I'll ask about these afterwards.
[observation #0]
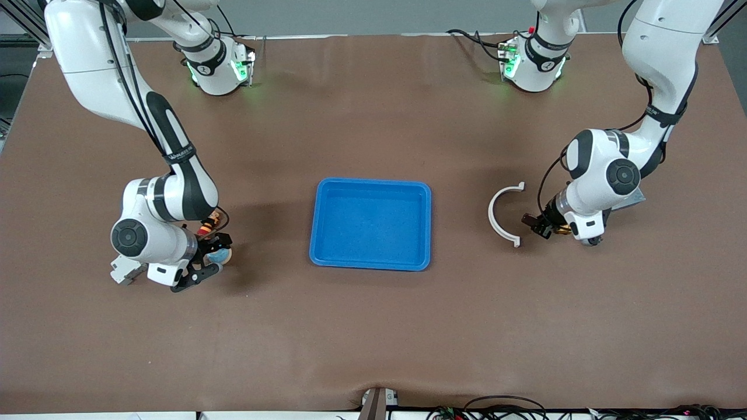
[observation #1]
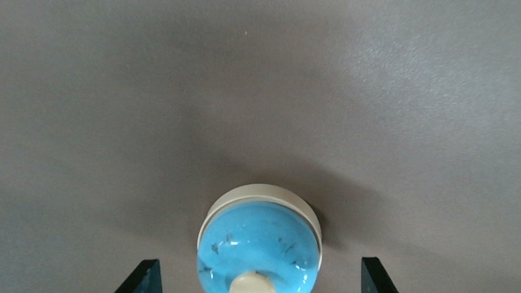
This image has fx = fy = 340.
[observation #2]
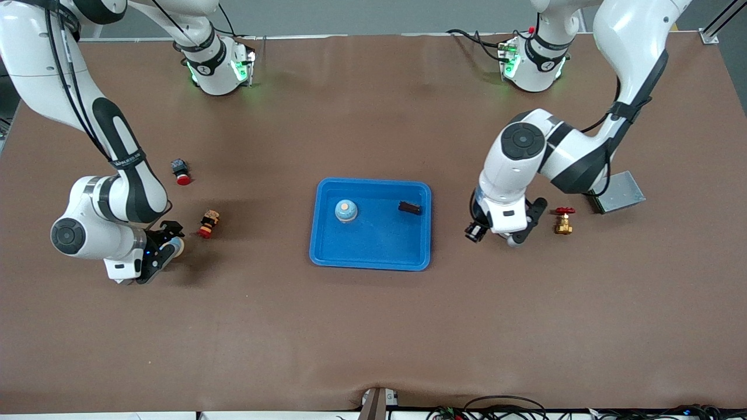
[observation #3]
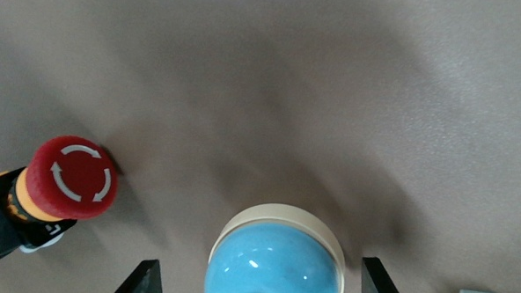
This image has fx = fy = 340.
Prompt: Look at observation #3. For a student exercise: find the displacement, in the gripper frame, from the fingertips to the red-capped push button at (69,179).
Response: Move the gripper 3.1 inches left, 1.8 inches up and 0.6 inches back.

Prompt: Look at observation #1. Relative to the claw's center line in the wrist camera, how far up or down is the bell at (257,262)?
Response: A correction of 0.4 inches up.

